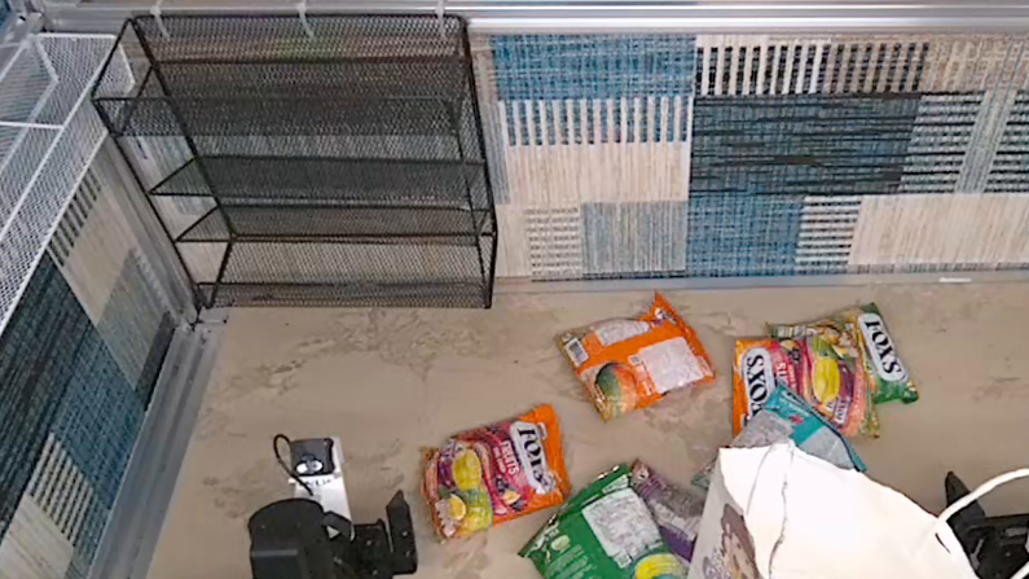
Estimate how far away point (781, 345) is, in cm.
111.3
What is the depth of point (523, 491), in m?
1.002
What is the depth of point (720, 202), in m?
1.205
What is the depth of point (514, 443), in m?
1.040
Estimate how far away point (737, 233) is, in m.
1.238
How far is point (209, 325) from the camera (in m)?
1.230
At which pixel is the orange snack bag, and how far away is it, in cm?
(632, 363), 111.2 cm
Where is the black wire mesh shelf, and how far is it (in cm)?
(299, 161), 113.5 cm
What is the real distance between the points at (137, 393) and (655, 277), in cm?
64.7
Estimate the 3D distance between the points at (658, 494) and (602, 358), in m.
0.193
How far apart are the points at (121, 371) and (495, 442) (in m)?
0.450
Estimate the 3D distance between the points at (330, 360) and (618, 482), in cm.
41.2
